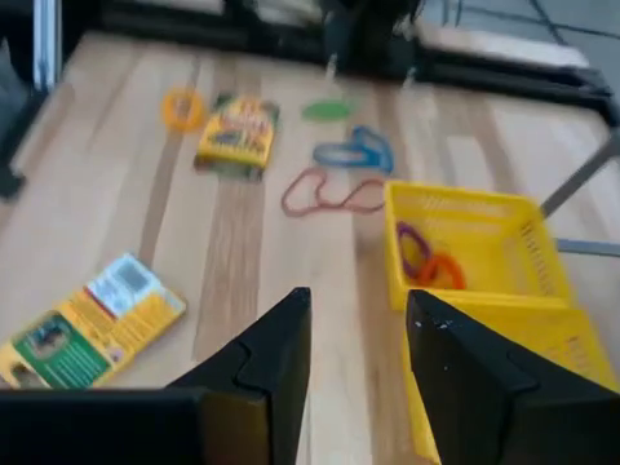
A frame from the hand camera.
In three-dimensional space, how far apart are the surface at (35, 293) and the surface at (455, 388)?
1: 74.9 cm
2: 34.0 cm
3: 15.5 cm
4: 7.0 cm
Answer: 2
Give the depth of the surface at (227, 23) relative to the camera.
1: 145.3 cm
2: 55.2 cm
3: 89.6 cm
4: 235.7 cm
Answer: 2
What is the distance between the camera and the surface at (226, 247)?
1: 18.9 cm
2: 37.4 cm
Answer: 2
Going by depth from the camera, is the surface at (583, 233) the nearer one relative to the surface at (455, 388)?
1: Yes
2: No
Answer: 2
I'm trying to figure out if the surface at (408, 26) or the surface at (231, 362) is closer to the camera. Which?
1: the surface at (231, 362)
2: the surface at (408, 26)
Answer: 1
